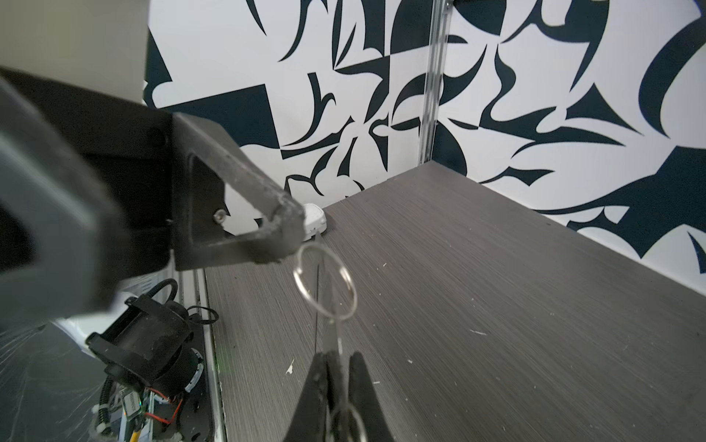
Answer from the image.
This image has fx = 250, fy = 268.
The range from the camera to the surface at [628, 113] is 417 mm.
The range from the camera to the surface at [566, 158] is 510 mm.
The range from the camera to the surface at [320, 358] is 90 mm.
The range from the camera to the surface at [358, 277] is 483 mm.
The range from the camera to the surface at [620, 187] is 455 mm.
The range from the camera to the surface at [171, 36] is 420 mm.
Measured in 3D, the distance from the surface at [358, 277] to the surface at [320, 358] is 399 mm.
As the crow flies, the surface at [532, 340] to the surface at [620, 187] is 335 mm.
